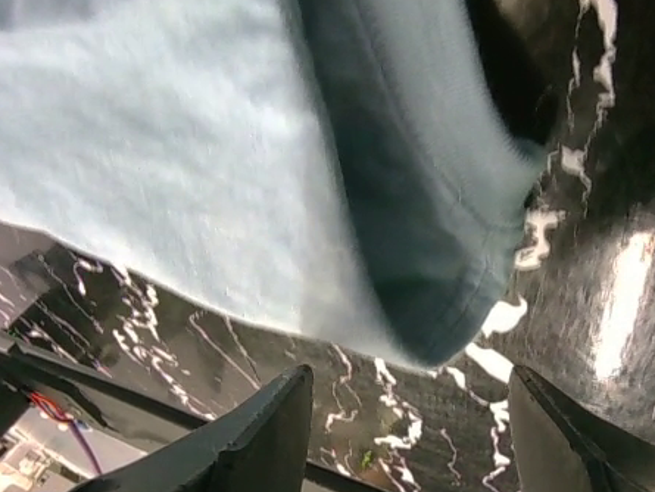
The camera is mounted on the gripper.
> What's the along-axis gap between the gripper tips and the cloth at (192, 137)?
~33 mm.
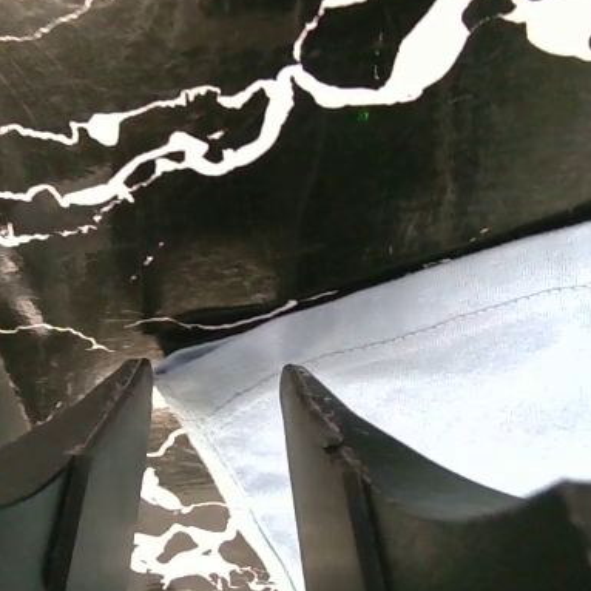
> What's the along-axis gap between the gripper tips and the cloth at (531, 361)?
~12 mm.
